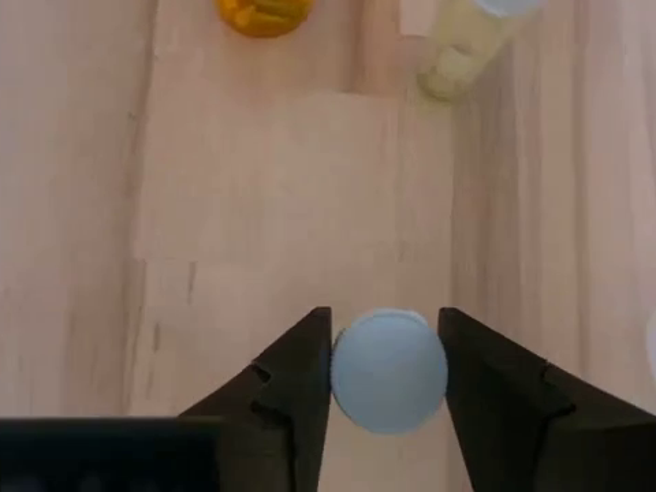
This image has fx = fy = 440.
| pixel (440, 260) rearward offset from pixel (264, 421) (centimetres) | 10 |
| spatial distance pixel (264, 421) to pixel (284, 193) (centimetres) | 11 |
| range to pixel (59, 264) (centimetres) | 16 |
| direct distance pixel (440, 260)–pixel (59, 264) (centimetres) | 13 |
